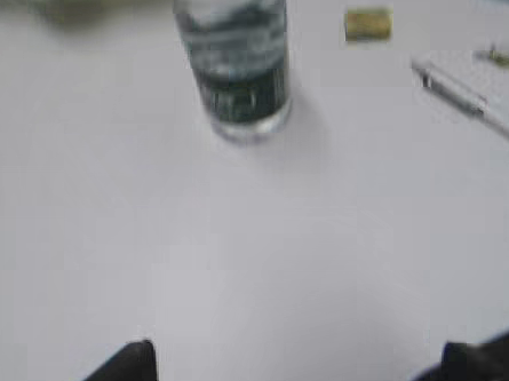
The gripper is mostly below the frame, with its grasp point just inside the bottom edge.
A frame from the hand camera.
| axial distance tip to the bottle near column 231, row 17 | 7.2 in |
| tool-frame planar gripper move to the bottle near column 231, row 17 | 1.1 in to the left; 2.8 in up |
| approach-axis distance from the jaw tips to the silver pen near column 435, row 79 | 12.3 in |
| L/R of the silver pen near column 435, row 79 w.r.t. gripper | right |
| Up or down in image to aim the jaws at the silver pen near column 435, row 79 | up |
